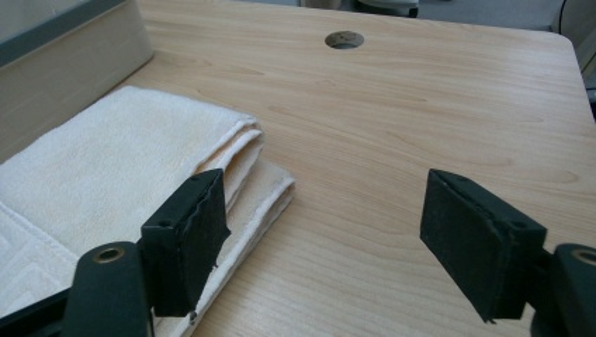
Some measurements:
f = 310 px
From the camera's viewpoint, the farther of pixel (311, 181) and pixel (172, 135) is pixel (311, 181).
Measured point to point, pixel (287, 299) and pixel (152, 235) are 0.13 m apart.
Looking through the camera, pixel (152, 235) is about 0.06 m away.
